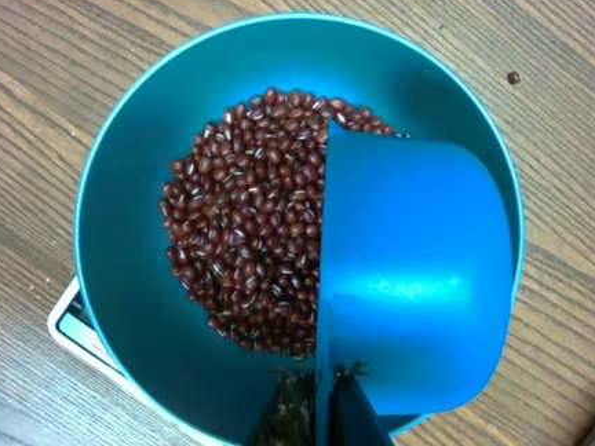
Q1. Could you work out the distance between the point at 540,395 and the point at 488,50 (centimeters)?
A1. 21.9 cm.

Q2. Could you work out the distance between the point at 91,373 and the point at 115,293 (centimeters)?
A2. 12.8 cm.

Q3. Could you work out the distance between the point at 404,24 and the point at 207,266 (centimeters)?
A3. 17.5 cm.

Q4. Relative to the camera, is the point at 488,50 nearer than the point at 115,293? Yes or no?
A4. No.

Q5. Give me the depth of the point at 404,24. Use centimeters.
A5. 25.4 cm.

